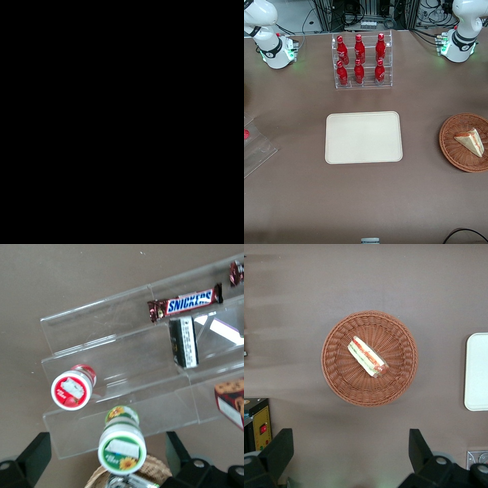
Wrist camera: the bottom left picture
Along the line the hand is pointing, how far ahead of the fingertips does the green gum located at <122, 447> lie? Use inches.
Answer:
2.2
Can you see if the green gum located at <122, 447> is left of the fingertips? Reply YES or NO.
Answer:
NO.
